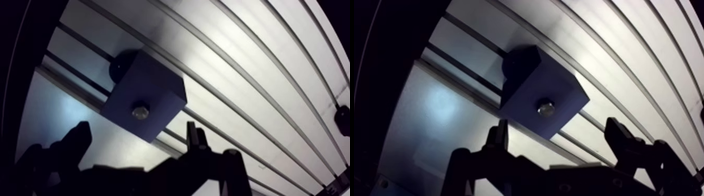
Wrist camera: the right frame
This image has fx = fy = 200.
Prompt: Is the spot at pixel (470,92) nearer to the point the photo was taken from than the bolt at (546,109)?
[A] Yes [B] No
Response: [B]

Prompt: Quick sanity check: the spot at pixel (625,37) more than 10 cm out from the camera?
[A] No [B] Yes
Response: [B]

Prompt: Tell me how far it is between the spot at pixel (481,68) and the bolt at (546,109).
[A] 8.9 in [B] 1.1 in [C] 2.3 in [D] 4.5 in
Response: [D]

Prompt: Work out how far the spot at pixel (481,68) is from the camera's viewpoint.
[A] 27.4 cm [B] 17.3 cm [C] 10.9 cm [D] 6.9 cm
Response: [A]

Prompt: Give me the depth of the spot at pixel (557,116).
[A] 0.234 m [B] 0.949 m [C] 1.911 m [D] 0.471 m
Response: [A]

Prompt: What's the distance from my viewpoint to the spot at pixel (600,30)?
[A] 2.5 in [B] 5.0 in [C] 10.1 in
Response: [C]

